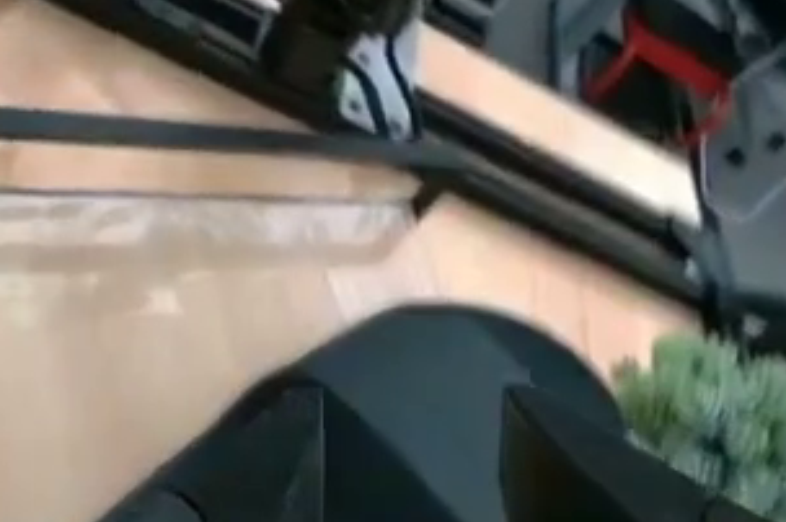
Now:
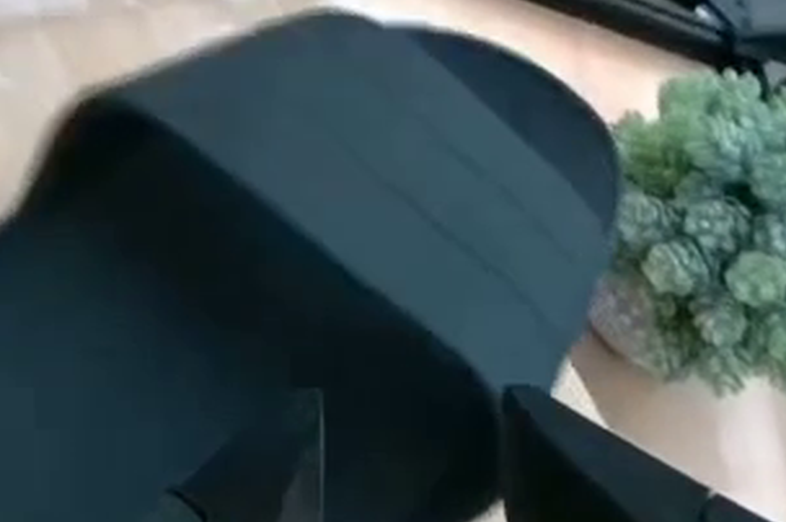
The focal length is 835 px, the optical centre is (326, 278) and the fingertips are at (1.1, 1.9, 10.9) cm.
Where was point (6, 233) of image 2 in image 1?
[197, 449]
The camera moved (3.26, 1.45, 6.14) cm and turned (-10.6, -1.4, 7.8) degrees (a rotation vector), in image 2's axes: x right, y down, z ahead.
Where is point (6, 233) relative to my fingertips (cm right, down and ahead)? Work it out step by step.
Match in image 1: (197, 449)
Lens distortion: small
With the camera's turn undone = (197, 449) rotated by (10.6, 1.4, -7.8) degrees = (234, 306)
Shift in x = 234 - 6 = 228 px
Pixels from centre = 234 - 326 = -92 px
Depth = (focal length * move right - pixels from centre * move ahead) / shift = (835 * 3.26 - (-92) * 6.14) / 228 = (2722.1 - (-564.88)) / 228 = 3286.98 / 228 = 14.4 cm
Right of the camera = (x - centre x) * depth / focal length = (6 - 326) * 14.4 / 835 = -5.5 cm
Down from the camera = (y - centre y) * depth / focal length = (233 - 278) * 14.4 / 835 = -0.8 cm
Offset = (right, down, depth) - fingertips = (-5.5, -0.8, 14.4) - (1.1, 1.9, 10.9) = (-6.6, -2.7, 3.5) cm
If I closed now, would that point be between the fingertips? no
